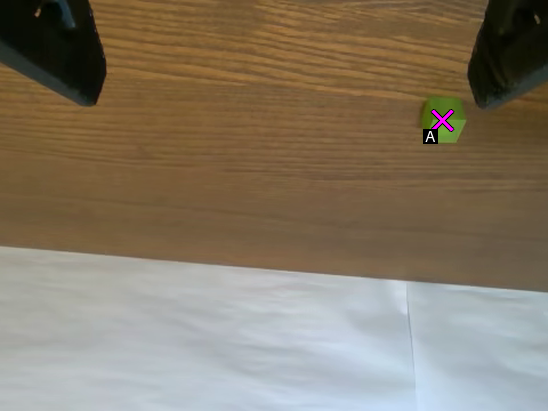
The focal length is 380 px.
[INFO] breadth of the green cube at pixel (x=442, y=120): 3.5 cm
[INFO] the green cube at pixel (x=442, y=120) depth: 29.9 cm
